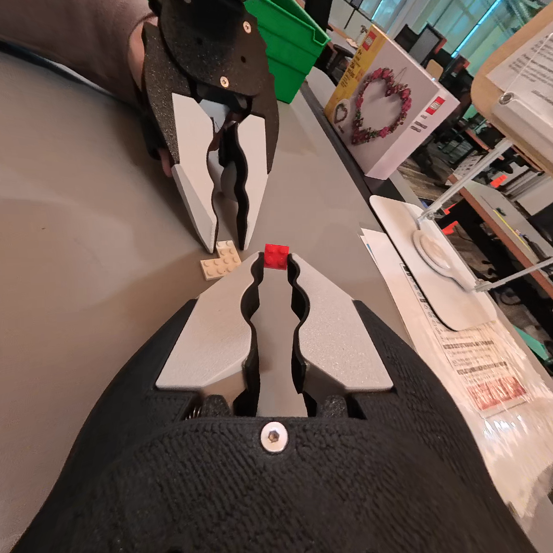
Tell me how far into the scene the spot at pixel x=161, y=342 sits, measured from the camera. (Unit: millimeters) Maybe 77 millimeters.
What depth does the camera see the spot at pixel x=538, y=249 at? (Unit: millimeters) 1196 millimeters from the camera.
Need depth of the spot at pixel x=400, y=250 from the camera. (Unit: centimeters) Around 31.8 centimeters.
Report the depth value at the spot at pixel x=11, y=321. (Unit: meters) Approximately 0.113 meters.
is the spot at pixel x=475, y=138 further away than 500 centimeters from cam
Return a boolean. False
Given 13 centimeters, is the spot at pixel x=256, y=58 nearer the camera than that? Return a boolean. False
